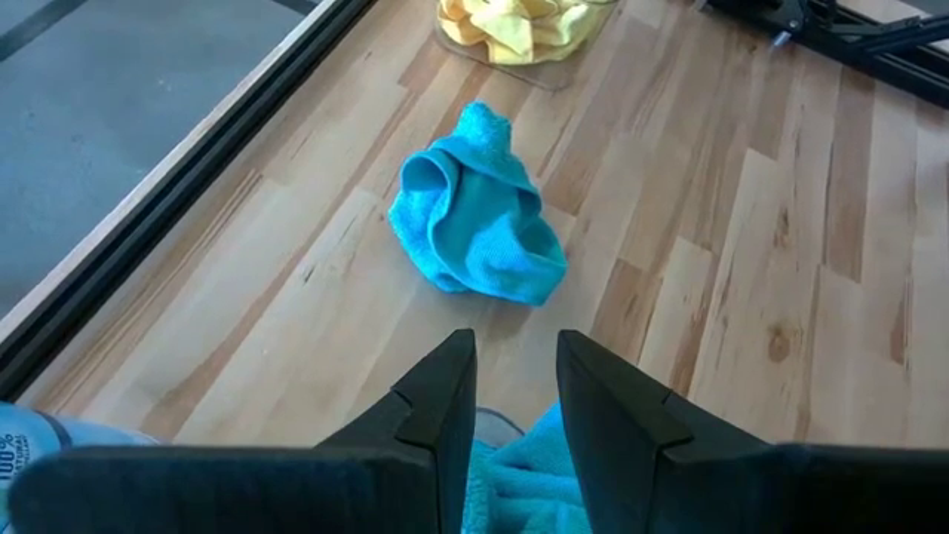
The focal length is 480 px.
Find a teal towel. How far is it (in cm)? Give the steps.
Location: (472, 230)
Edge pixels: (436, 140), (501, 297)
Apparent span = √((501 − 436)² + (297 − 140)²) = 170 px
Physical span ≈ 12.3 cm
Depth = focal length × physical span ÷ apparent span = 480 × 12.3 ÷ 170 = 34.7 cm
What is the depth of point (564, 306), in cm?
38.5
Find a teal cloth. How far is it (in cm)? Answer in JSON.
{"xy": [522, 499], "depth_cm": 23.5}
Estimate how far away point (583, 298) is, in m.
0.391
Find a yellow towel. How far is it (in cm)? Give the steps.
Location: (531, 30)
Edge pixels: (445, 32), (593, 32)
Apparent span = 593 − 445 = 148 px
Physical span ≈ 14.5 cm
Depth = focal length × physical span ÷ apparent span = 480 × 14.5 ÷ 148 = 47.0 cm
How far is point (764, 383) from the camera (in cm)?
38.5
